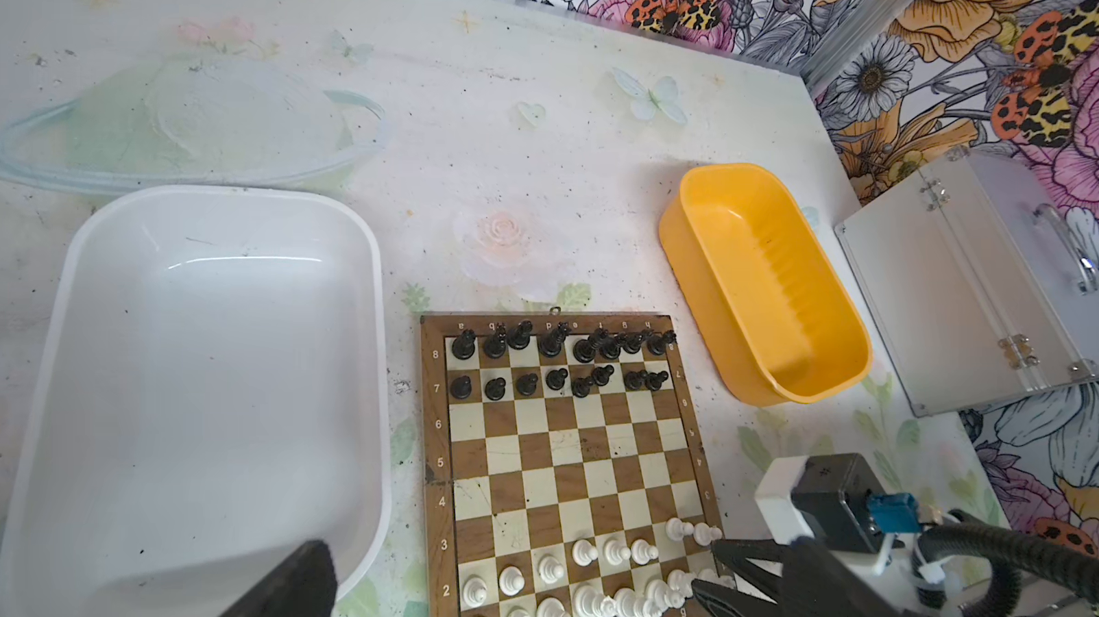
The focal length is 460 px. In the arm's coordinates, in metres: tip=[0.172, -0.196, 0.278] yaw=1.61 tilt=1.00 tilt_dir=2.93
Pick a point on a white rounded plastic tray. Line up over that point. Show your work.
White rounded plastic tray: pixel (205, 450)
Going straight down, the gripper lands at: (414, 571)
Error right in the image ≈ -0.139 m
Error up in the image ≈ 0.065 m
Image right, in the arm's axes = (cos(yaw), sin(yaw)) = (cos(1.61), sin(1.61)) = (-0.039, 0.999)
Image up, in the arm's axes = (-sin(yaw), cos(yaw)) = (-0.999, -0.039)
Move = error right × image right + error up × image up = -0.139 × (-0.039, 0.999) + 0.065 × (-0.999, -0.039) = (-0.060, -0.141) m
Target = tip + move = (0.172, -0.196) + (-0.060, -0.141) = (0.112, -0.337) m
Length of the move = √((-0.060)² + (-0.141)²) = 0.153 m
Already lined up (within 0.02 m)? 0.153 ≥ 0.02, so no
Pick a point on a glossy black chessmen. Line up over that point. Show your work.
Glossy black chessmen: pixel (461, 347)
Going straight down, the gripper lands at: (414, 571)
Error right in the image ≈ 0.014 m
Error up in the image ≈ 0.147 m
Image right, in the arm's axes = (cos(yaw), sin(yaw)) = (cos(1.61), sin(1.61)) = (-0.039, 0.999)
Image up, in the arm's axes = (-sin(yaw), cos(yaw)) = (-0.999, -0.039)
Move = error right × image right + error up × image up = 0.014 × (-0.039, 0.999) + 0.147 × (-0.999, -0.039) = (-0.147, 0.008) m
Target = tip + move = (0.172, -0.196) + (-0.147, 0.008) = (0.025, -0.188) m
Length of the move = √((-0.147)² + 0.008²) = 0.147 m
Already lined up (within 0.02 m)? 0.147 ≥ 0.02, so no
